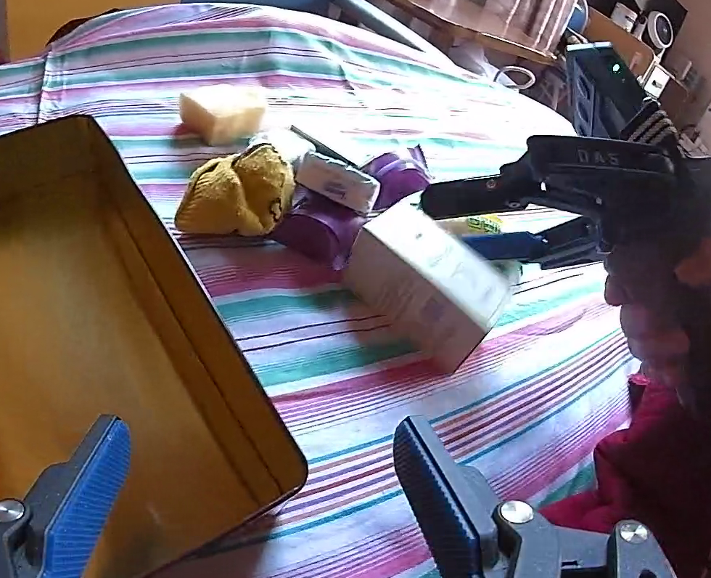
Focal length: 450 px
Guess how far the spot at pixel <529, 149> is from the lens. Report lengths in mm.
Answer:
194
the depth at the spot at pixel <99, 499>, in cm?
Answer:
7.9
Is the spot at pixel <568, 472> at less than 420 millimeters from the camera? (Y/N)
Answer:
Y
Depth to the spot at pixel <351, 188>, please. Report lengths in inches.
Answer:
11.1
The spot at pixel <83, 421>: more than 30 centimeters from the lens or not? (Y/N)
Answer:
N
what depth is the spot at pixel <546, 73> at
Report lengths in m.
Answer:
1.634
